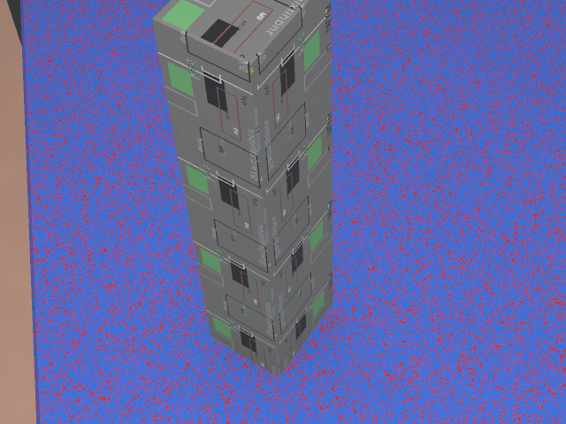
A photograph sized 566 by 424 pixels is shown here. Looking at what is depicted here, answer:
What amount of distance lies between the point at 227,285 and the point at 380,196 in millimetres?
123

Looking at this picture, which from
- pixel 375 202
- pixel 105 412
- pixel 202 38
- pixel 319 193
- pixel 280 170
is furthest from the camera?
pixel 375 202

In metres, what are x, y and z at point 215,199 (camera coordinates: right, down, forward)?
(-0.024, -0.005, 0.414)

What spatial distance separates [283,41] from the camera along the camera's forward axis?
351 mm

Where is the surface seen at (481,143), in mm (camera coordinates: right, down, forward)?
(99, -34, 574)

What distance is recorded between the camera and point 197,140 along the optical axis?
39.0 cm

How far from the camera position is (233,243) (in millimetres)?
432

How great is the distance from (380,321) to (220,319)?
75mm

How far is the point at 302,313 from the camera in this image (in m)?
0.490

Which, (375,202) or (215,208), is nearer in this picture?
(215,208)

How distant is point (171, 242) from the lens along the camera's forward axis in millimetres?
547

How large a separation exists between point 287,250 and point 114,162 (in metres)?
0.167

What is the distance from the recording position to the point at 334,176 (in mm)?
566

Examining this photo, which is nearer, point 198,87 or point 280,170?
point 198,87

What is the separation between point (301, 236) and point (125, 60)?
214 mm

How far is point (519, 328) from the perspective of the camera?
513 millimetres

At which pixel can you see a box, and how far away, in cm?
[255, 163], 37.9 cm

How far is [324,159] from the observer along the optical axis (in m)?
0.428
